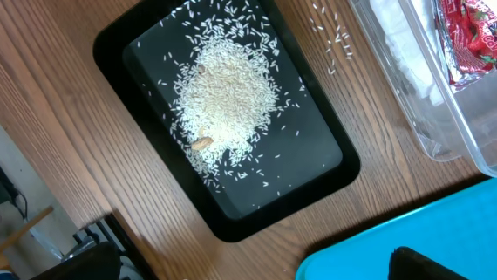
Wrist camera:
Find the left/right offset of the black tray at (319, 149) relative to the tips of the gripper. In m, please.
0.076 to the right
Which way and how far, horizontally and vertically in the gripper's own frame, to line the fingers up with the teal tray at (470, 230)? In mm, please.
269 to the right, 164 down
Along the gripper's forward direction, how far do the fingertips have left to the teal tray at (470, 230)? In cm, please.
20.6
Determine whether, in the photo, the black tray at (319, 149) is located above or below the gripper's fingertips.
above
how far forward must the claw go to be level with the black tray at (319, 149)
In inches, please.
9.4
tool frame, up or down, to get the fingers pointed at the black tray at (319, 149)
down
